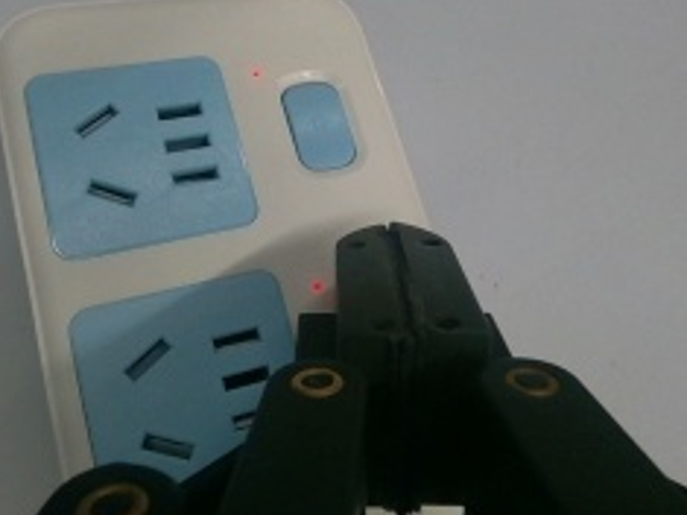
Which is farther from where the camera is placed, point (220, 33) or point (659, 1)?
point (659, 1)

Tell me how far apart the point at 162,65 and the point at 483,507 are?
8.9cm

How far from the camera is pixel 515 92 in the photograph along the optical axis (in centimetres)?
17.0

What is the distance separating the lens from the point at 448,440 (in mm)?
80

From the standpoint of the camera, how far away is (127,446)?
9.5 cm

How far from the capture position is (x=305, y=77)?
0.12 m

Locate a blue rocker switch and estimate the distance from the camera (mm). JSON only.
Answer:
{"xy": [320, 121], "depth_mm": 119}

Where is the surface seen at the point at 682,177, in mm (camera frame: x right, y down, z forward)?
(94, -23, 178)

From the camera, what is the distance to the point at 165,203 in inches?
4.19

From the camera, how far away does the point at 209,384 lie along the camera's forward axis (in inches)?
3.97

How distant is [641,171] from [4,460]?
0.548ft

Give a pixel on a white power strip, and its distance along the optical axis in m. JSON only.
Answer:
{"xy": [135, 51], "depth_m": 0.113}

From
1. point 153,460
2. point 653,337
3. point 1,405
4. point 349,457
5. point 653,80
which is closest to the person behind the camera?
point 349,457

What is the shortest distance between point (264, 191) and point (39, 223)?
0.04 meters

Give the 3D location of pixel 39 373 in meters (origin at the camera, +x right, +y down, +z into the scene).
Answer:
(-0.059, 0.022, 0.121)

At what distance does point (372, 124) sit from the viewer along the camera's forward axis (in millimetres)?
122

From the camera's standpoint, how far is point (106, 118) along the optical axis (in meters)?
0.11

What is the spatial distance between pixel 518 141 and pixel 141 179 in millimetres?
101

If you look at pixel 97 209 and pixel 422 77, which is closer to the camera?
pixel 97 209
